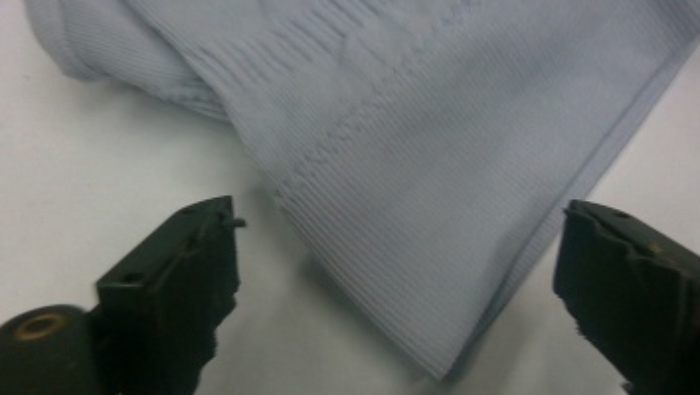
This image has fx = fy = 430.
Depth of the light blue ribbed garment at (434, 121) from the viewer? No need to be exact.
Approx. 12 centimetres.

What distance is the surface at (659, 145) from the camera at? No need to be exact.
Approx. 12 centimetres.

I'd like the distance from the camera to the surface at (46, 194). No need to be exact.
Approx. 14 centimetres.

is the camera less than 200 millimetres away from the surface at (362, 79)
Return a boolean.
True

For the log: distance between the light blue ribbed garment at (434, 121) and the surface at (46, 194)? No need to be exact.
Approx. 12 centimetres.

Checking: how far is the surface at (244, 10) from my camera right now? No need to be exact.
Approx. 12 centimetres.

